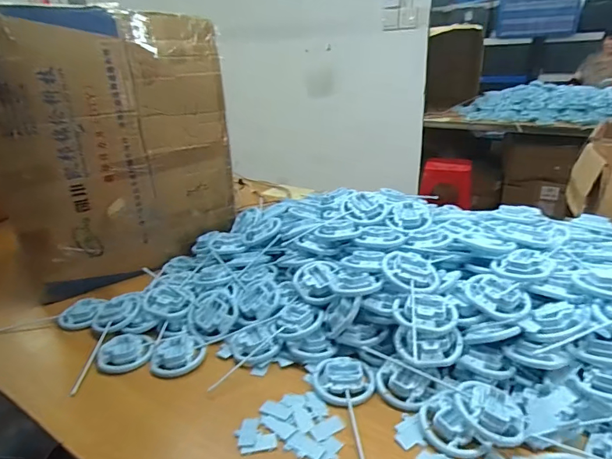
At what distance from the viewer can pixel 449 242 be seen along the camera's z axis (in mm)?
835

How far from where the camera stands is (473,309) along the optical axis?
0.715 meters

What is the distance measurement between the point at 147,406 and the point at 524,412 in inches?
23.48

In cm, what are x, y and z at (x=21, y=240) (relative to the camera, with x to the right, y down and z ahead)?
(-76.2, 3.1, 111.8)

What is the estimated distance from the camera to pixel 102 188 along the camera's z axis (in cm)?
97.3

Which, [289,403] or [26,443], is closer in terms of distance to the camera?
[289,403]

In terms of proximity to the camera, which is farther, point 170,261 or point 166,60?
point 170,261

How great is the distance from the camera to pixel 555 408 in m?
0.608

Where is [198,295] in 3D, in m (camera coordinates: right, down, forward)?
(-0.235, 0.145, 0.912)

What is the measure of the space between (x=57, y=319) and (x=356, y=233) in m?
0.672

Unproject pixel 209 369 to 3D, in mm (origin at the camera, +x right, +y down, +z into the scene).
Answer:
(-177, 258, 759)

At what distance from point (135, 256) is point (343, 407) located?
2.283 feet

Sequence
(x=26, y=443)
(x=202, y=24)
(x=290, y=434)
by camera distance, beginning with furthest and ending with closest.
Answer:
(x=202, y=24) → (x=26, y=443) → (x=290, y=434)

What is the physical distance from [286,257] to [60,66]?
65.3 cm

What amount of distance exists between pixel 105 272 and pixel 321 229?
0.567 metres

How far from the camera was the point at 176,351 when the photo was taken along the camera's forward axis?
778mm

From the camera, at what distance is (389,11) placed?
234.7 centimetres

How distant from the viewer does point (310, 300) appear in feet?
2.693

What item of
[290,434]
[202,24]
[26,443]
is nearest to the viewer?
[290,434]

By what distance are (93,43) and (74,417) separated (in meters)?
0.788

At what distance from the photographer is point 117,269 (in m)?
1.071

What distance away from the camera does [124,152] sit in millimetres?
1003

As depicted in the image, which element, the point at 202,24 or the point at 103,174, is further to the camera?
the point at 202,24
